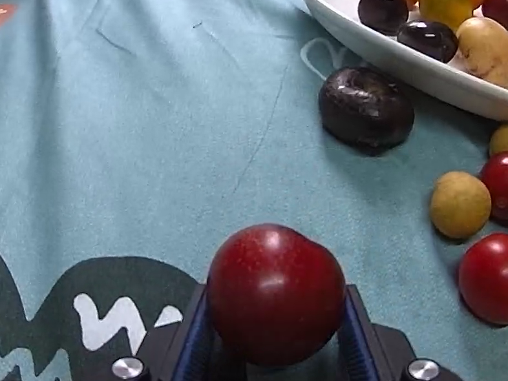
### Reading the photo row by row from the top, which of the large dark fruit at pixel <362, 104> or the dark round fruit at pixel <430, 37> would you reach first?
The dark round fruit

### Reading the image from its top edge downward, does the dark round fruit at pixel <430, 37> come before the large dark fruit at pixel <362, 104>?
Yes

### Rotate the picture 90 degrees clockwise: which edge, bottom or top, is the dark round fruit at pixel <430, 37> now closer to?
Bottom

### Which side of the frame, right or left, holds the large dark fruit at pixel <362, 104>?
Right

